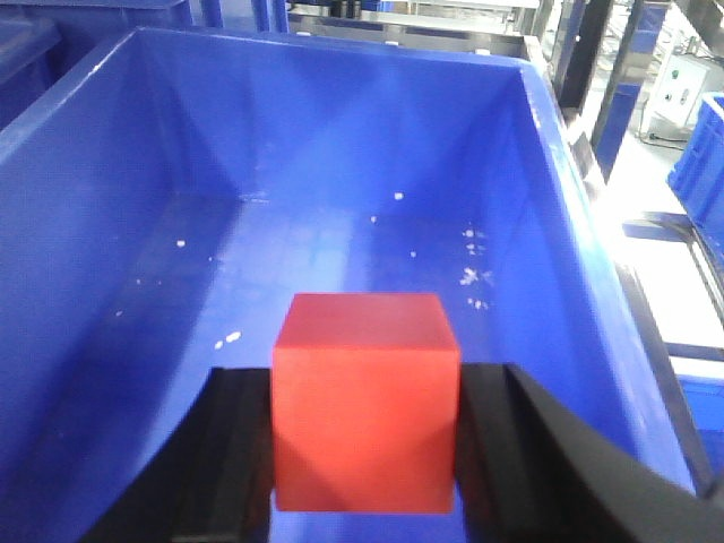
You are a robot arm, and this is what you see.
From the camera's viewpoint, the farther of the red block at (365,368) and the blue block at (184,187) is the blue block.
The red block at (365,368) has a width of 3.4 centimetres.
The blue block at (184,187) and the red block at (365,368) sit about 50.8 centimetres from each other.
